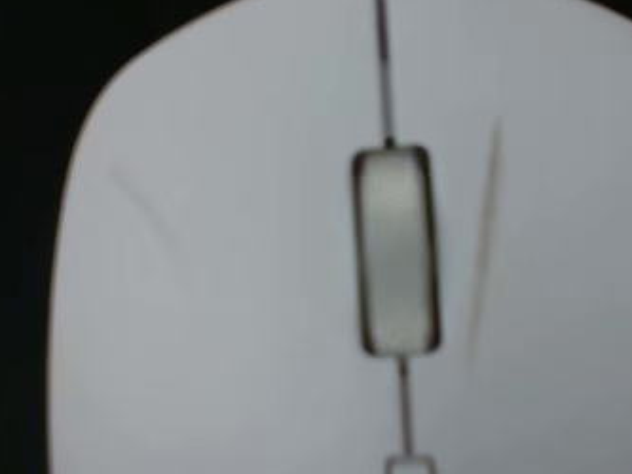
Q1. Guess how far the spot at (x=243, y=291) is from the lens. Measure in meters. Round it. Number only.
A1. 0.11

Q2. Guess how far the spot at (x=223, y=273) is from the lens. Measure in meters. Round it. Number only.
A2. 0.11

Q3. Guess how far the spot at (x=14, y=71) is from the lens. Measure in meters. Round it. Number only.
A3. 0.21

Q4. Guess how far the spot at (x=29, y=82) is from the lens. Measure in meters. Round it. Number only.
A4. 0.21

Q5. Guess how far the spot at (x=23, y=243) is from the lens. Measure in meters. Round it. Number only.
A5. 0.21

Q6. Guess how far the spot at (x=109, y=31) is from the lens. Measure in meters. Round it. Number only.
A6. 0.21

